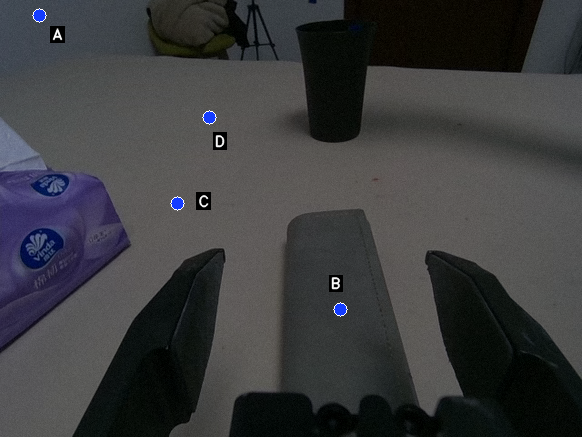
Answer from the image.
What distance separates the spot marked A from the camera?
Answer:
roughly 48.1in
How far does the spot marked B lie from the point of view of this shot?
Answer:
roughly 7.2in
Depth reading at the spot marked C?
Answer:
roughly 12.9in
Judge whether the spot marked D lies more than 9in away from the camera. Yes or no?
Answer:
yes
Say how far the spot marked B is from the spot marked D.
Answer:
roughly 15.8in
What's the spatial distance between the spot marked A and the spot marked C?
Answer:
roughly 54.2in
